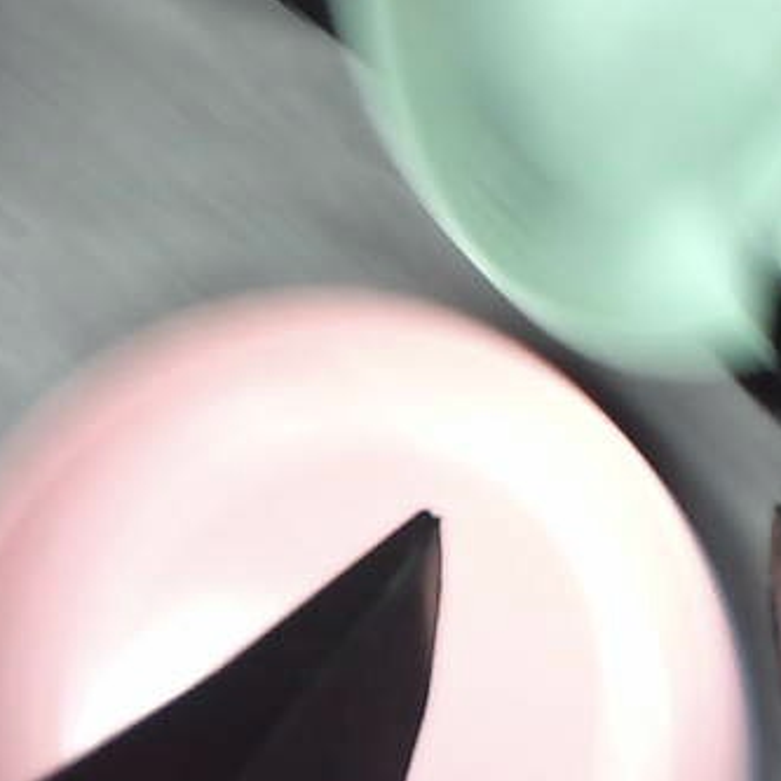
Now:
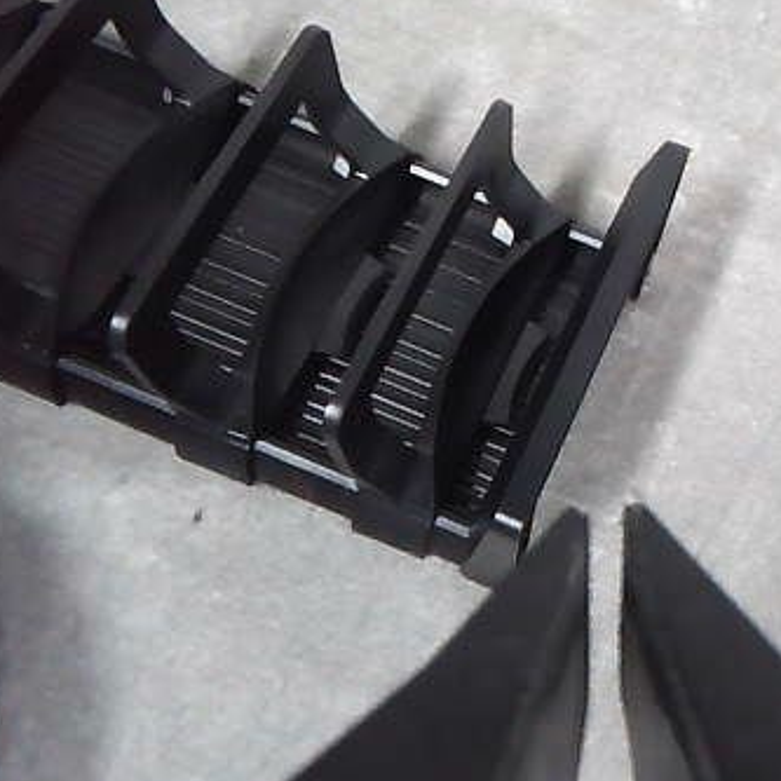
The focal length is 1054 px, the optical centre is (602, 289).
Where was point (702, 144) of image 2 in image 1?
out of view
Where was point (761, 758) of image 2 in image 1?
on the gripper
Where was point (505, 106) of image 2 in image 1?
out of view
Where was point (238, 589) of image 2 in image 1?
out of view
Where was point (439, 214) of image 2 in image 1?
out of view
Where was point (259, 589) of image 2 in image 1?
out of view
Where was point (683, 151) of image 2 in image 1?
out of view
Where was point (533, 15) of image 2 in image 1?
out of view
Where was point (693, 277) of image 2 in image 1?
out of view
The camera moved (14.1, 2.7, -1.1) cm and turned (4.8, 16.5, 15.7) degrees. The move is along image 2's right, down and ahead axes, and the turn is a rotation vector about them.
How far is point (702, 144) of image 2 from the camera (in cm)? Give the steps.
Same point in image 1: out of view, so can't triangulate
Depth ≈ 39.1 cm
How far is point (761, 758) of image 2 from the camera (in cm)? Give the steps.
Same point in image 1: it moves with the camera, so can't triangulate
Depth ≈ 7.2 cm
